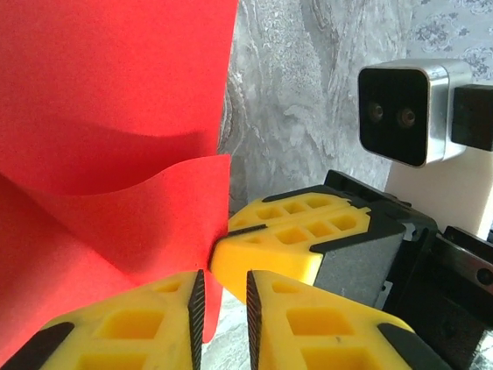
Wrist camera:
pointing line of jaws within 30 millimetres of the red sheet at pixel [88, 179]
Nope
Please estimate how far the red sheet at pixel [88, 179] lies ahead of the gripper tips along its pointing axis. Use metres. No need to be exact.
Approx. 0.02 metres
